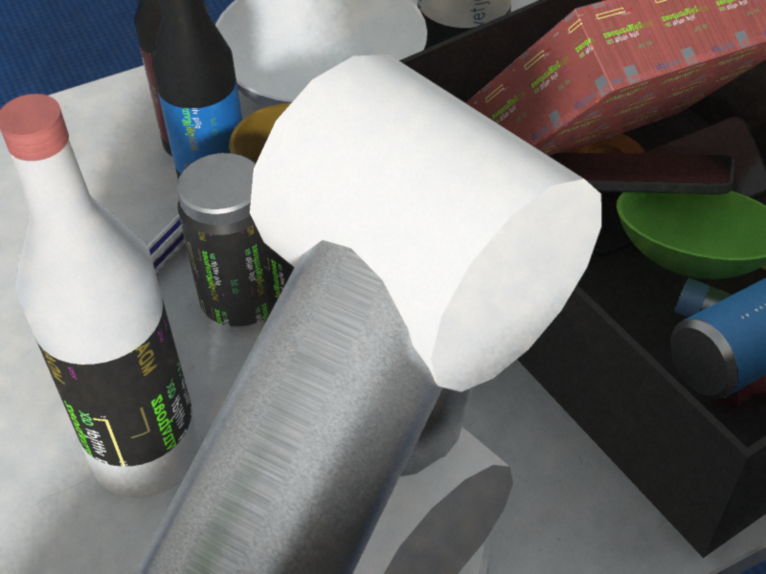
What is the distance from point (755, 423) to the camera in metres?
0.750

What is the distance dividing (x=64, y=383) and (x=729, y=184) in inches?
18.06

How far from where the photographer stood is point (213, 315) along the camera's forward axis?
31.98 inches

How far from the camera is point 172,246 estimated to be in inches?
33.74

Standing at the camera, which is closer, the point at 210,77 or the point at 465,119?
the point at 465,119

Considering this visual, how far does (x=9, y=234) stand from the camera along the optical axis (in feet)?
2.917

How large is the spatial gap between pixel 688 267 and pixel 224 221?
309 mm

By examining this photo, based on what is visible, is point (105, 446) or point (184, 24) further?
point (184, 24)

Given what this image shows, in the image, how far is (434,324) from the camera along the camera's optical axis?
1.414 feet

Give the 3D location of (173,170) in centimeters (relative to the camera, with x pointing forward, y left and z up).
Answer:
(93.5, 18.0, 10.0)

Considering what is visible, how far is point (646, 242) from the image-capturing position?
71.8 centimetres

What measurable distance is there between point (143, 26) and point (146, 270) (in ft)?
1.032

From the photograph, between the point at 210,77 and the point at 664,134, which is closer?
the point at 210,77

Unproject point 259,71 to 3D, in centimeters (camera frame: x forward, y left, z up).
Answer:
(100.4, 11.4, 19.9)

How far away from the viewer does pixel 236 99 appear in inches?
32.88

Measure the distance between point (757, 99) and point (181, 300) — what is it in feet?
1.616

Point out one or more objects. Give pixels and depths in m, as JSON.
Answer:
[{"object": "bottle", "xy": [98, 315], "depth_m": 0.587}]

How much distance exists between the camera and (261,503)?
1.396 ft
